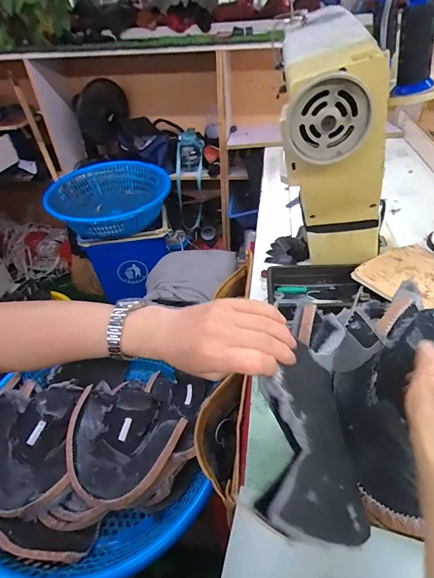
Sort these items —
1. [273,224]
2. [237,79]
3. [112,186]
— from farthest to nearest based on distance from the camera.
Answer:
[112,186] → [237,79] → [273,224]

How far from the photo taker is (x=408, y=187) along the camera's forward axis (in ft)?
3.205

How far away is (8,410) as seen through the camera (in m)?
0.661

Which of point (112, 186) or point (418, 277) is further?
point (112, 186)

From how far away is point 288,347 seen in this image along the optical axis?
11.13 inches

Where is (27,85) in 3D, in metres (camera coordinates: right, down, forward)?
(-1.105, -1.189, 1.881)

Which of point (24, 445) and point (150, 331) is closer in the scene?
point (150, 331)

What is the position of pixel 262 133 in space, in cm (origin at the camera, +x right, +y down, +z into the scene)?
(20.2, -69.6, 144.0)

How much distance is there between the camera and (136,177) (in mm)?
1653

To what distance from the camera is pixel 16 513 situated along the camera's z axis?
1.882ft

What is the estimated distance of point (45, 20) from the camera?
4.638 ft

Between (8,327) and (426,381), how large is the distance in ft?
1.289

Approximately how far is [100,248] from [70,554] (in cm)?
114.1

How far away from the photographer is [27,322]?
31.7 cm

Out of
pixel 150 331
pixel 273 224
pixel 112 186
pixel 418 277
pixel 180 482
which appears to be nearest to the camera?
pixel 150 331

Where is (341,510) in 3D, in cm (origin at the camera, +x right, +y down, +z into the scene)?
(10.4, 18.5, 26.9)

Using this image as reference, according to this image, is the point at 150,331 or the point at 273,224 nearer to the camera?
the point at 150,331

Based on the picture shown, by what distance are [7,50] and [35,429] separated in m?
1.909

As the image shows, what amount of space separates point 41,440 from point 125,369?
284 millimetres

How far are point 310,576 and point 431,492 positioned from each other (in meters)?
0.162

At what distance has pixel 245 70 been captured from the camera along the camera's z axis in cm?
144.7

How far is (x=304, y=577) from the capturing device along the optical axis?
0.309 metres

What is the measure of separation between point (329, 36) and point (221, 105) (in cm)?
83.2
